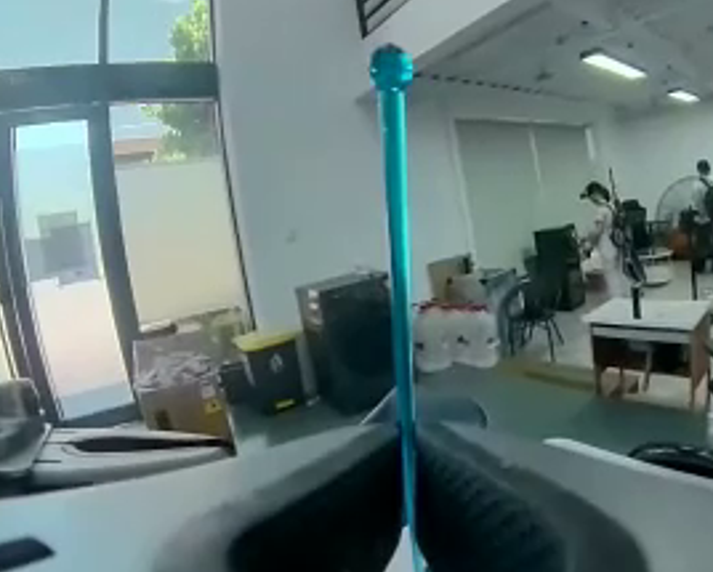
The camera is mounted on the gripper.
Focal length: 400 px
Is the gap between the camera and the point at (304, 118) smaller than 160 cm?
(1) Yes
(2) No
(2)

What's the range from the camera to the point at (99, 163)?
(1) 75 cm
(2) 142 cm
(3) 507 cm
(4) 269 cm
(4)

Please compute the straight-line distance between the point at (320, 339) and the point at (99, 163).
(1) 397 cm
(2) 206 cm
(2)

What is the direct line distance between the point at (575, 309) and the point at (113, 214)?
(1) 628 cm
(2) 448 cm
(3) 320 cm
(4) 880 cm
(2)

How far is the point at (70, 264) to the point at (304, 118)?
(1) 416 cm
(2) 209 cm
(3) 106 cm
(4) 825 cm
(2)

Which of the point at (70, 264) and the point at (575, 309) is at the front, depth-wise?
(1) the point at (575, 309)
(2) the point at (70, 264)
(2)

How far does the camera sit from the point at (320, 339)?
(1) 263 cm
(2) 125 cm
(1)

